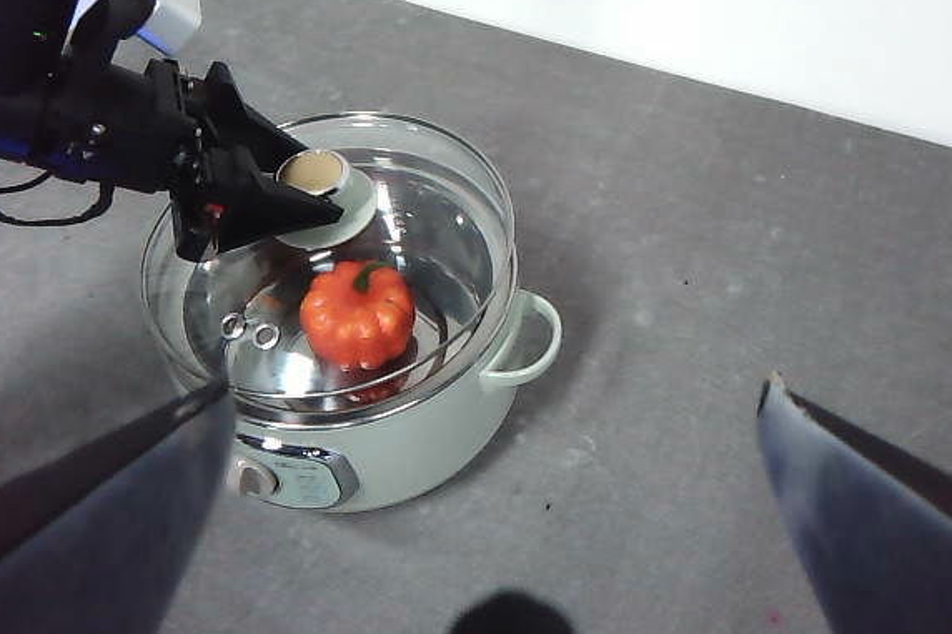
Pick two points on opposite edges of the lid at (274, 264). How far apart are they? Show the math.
True span ~ 24.5 cm
Edges: (143, 269), (512, 257)
Apparent span = sqrt((512 - 143)**2 + (269 - 257)**2) = 369 px
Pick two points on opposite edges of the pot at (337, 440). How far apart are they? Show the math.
True span ~ 21.4 cm
Edges: (207, 382), (514, 229)
Apparent span = sqrt((514 - 207)**2 + (382 - 229)**2) = 343 px
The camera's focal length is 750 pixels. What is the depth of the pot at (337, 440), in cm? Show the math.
Distance from the camera = focal length * true span / apparent span = 750 * 21.4 / 343 = 46.8 cm
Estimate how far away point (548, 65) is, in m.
0.871
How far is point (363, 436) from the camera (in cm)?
43.5
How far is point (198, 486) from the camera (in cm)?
11.3
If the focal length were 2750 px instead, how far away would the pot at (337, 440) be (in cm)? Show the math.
Distance from the camera = focal length * true span / apparent span = 2750 * 21.4 / 343 = 171.6 cm
